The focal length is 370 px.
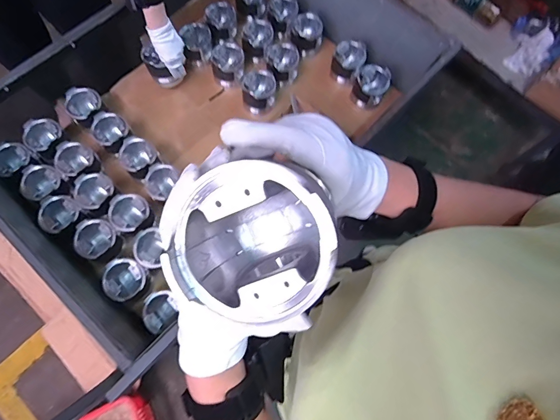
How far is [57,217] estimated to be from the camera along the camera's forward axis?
3.078 feet

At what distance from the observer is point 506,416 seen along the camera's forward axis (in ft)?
0.562

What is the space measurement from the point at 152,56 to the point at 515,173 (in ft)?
4.882

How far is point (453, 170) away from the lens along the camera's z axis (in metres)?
1.604

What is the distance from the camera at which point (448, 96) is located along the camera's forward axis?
159.3 centimetres

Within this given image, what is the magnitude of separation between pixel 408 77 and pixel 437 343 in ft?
3.520

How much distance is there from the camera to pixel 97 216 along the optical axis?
0.910 metres

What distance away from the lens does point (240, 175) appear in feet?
0.701

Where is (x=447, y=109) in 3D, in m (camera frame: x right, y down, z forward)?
(0.721, -0.433, 1.585)

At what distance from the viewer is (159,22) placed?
0.931 m

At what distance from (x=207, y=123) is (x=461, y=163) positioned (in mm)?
1106

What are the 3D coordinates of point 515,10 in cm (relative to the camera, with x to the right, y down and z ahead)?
(84.1, -71.3, 131.6)

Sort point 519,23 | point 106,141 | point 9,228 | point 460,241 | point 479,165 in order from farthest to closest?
point 479,165 > point 519,23 > point 106,141 > point 9,228 > point 460,241

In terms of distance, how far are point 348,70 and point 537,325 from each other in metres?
1.032

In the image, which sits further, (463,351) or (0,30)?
(0,30)

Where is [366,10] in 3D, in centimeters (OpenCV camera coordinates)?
(24.9, -57.2, 105.6)

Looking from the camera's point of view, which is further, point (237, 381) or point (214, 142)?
point (214, 142)

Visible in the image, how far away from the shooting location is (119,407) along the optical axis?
121.6 cm

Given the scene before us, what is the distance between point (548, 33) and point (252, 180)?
1.486m

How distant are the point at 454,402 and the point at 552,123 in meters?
1.457

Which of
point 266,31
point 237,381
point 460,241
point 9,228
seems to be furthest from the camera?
point 266,31

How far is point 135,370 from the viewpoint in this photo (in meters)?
0.693
